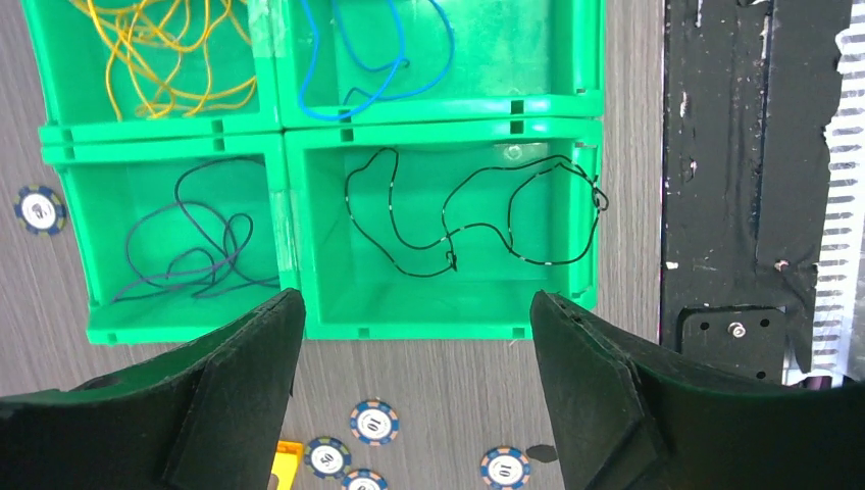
**If I nudge the poker-chip disc located at x=506, y=469 horizontally to increase its separation from the gripper, does it move left or right?**
Right.

**Scanning the image like a line of English text, which would you come to first, the small disc located at x=325, y=453 or the poker-chip disc located at x=506, y=469?**
The small disc.

**Which of the gripper's sides, right or left, faces the small disc located at x=325, y=453 from the wrist camera's view?**
Left.

